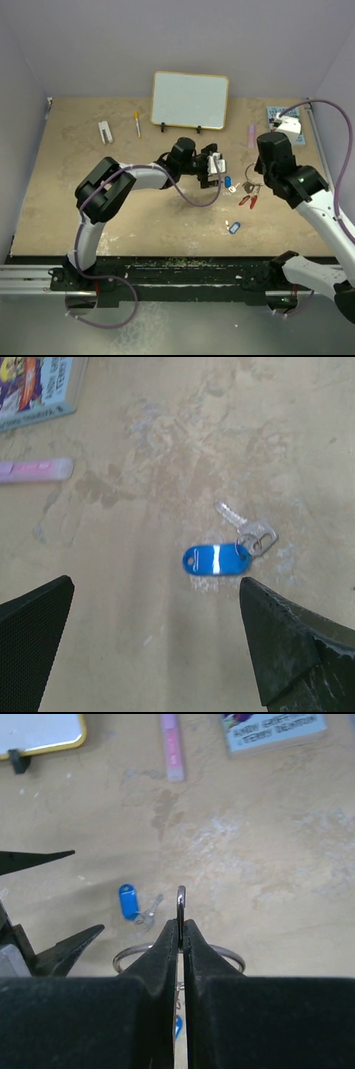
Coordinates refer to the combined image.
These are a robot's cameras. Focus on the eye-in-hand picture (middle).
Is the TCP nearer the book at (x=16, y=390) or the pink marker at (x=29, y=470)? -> pink marker
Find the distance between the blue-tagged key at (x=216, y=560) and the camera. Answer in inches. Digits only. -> 8.0
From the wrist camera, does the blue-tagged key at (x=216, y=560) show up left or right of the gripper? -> right
